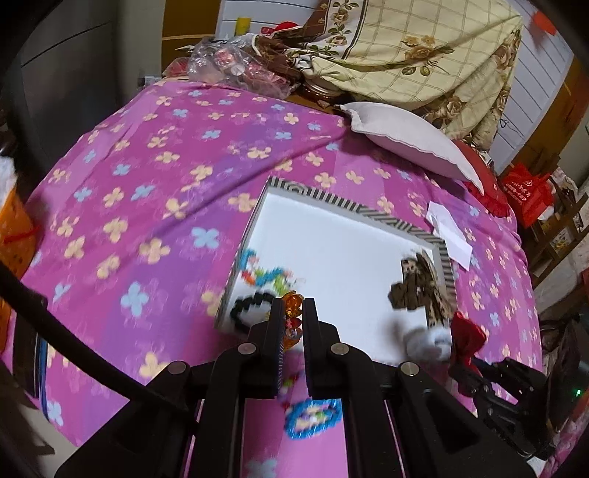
Work out how far the pink flowered bedspread at (147, 166) is from the camera's viewpoint. (in m)

0.332 meters, roughly.

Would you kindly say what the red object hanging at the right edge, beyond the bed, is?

It is a red bag.

nearer the camera? the leopard-print bow at (419, 287) or the white paper at (448, 232)

The leopard-print bow is closer to the camera.

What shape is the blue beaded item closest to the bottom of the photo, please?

It is ring-shaped.

Figure out whether pixel (241, 356) or the grey pillow at (412, 140) is nearer the camera.

pixel (241, 356)

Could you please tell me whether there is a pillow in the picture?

Yes, there is a pale pillow near the back of the bed.

